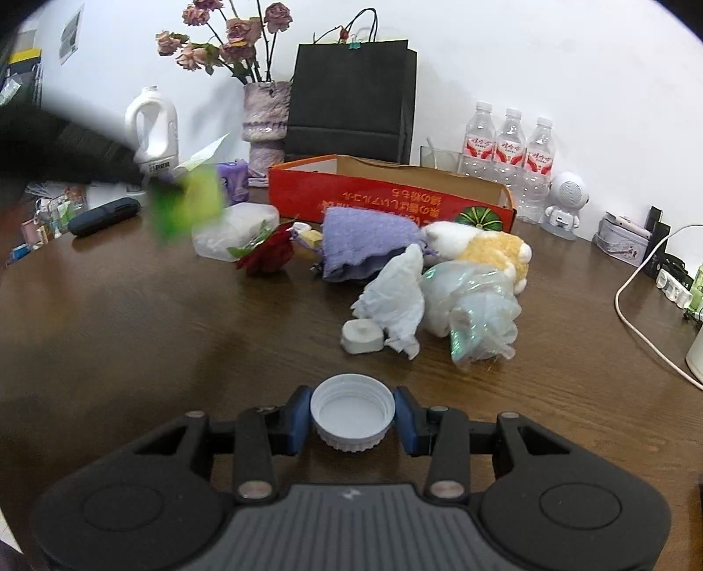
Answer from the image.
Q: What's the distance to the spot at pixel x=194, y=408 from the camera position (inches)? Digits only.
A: 6.3
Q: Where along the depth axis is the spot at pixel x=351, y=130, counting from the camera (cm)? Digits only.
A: 56.2
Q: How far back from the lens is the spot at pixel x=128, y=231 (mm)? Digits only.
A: 393
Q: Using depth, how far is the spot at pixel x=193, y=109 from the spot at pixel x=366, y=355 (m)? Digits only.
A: 1.029
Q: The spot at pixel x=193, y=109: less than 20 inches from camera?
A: nope
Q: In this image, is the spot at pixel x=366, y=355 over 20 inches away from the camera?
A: nope
